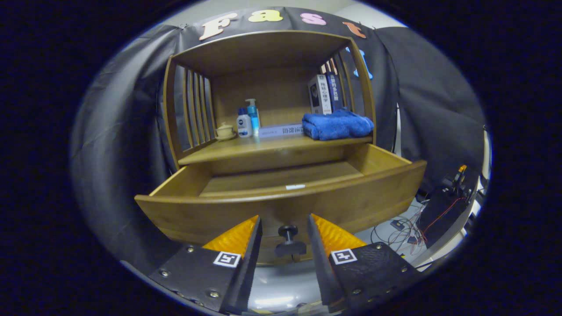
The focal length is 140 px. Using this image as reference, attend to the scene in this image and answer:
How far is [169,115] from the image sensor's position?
0.869ft

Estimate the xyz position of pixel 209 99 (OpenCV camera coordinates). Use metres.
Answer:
(-0.339, -0.332, 0.526)

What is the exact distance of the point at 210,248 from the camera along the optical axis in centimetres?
7.8

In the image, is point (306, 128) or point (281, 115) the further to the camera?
point (281, 115)

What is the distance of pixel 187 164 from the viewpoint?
1.025 feet

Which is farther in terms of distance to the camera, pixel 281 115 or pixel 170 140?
pixel 281 115

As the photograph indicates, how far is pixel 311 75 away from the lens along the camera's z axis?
554 millimetres

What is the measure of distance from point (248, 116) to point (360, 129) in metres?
0.410

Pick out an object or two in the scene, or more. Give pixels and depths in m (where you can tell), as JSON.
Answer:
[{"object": "blue towel", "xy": [337, 124], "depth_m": 0.304}, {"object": "small lidded cup", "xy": [225, 131], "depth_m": 0.526}, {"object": "small white tag", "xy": [295, 187]}, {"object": "flat box", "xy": [281, 130], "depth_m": 0.482}]

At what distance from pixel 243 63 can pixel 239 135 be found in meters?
0.364

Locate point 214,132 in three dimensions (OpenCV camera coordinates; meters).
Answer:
(-0.313, -0.159, 0.575)

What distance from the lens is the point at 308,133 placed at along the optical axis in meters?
0.399

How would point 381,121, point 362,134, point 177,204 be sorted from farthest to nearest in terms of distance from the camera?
point 381,121, point 362,134, point 177,204

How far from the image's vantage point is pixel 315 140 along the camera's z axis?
334 mm

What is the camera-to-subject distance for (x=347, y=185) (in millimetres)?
153

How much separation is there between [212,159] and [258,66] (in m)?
0.526

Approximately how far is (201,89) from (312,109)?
49.4 cm

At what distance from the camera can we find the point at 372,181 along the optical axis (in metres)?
0.155
